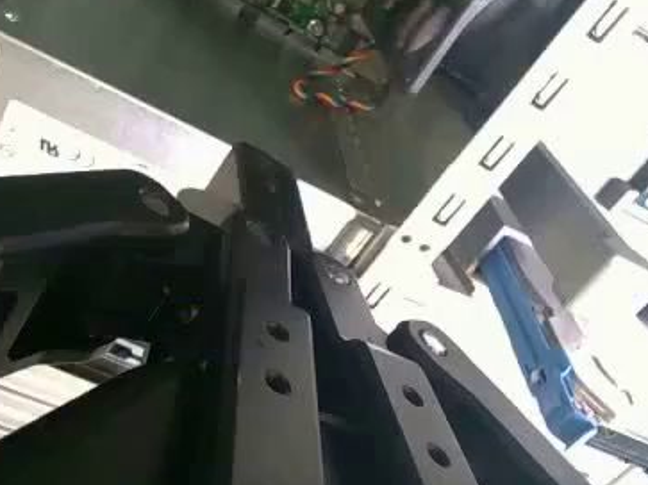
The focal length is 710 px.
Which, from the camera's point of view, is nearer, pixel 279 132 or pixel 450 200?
pixel 450 200

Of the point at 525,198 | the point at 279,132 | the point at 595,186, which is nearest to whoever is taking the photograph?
the point at 279,132

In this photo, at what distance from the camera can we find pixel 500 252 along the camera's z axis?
0.39 meters

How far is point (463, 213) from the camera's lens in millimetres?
220

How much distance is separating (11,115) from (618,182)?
1.094 feet

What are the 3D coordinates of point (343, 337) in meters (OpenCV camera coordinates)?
(0.003, 0.014, 0.105)

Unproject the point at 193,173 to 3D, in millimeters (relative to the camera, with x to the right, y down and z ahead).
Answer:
(-41, -22, 220)

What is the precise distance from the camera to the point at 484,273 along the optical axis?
39.1 centimetres

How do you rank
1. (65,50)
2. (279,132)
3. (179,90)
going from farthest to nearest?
(279,132) → (179,90) → (65,50)

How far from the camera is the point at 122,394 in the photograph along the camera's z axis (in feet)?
0.26

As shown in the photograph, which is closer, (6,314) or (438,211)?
(6,314)

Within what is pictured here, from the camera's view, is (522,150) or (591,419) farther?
(591,419)

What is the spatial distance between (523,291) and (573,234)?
64 millimetres

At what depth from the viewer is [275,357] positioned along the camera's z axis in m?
0.09

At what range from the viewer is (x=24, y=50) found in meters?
0.19

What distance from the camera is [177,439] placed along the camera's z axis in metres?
0.08

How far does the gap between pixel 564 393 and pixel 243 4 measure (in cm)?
22.5

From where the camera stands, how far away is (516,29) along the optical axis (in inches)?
8.08

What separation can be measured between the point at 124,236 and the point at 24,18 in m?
0.14

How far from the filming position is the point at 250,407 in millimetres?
76

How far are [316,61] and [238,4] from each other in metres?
0.05

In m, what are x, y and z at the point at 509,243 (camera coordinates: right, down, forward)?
(0.098, 0.000, 0.393)

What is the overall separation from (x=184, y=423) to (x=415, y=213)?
148mm
